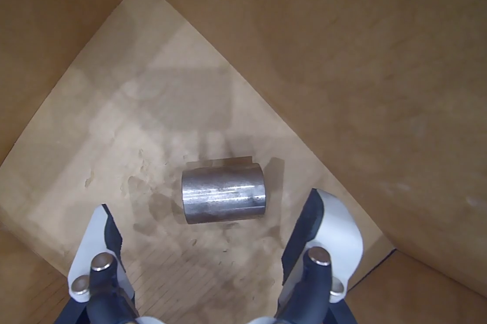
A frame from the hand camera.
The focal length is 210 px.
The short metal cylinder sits 130mm from the camera.
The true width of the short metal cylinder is 35mm.
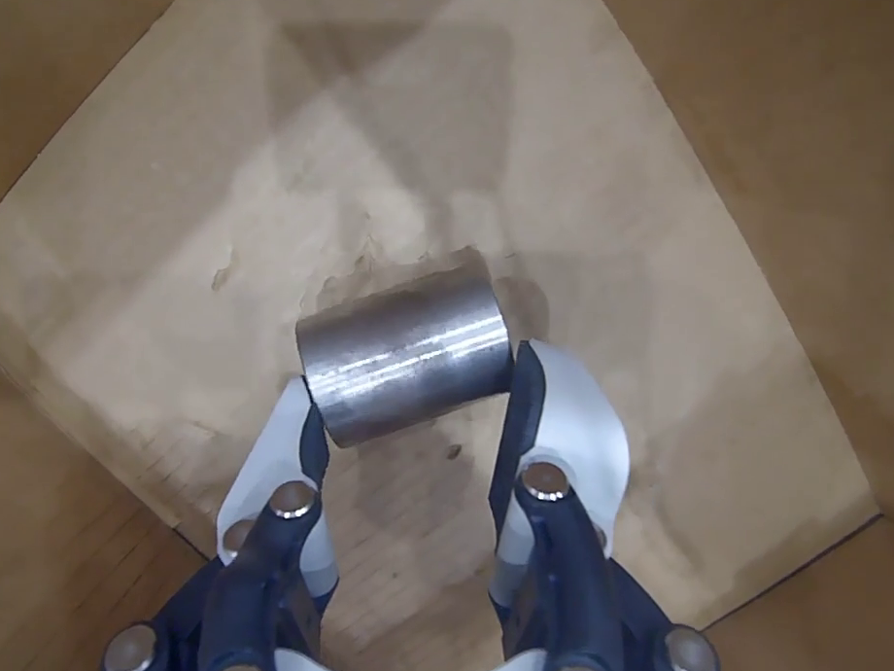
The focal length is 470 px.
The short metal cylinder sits 110mm from the camera.
